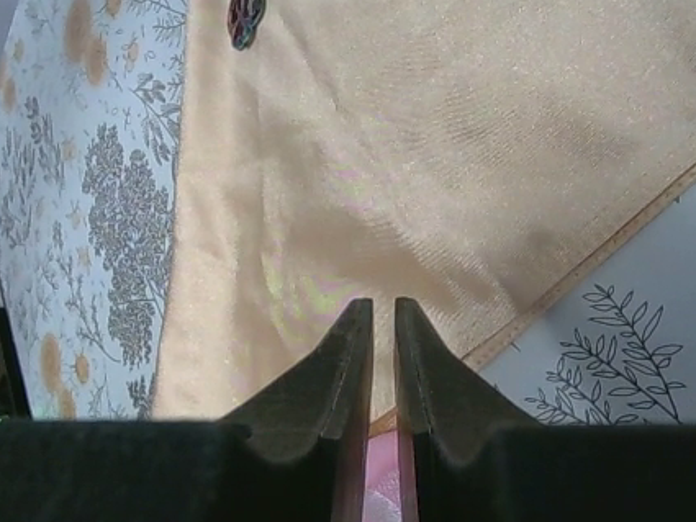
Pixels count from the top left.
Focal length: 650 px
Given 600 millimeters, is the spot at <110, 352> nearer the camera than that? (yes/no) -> Yes.
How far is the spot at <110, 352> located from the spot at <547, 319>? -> Approximately 281 millimeters.
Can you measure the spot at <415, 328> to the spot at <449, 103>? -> Approximately 95 millimeters.
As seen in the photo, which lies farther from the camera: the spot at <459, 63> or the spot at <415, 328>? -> The spot at <459, 63>.
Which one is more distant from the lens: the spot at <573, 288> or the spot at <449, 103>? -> The spot at <449, 103>.
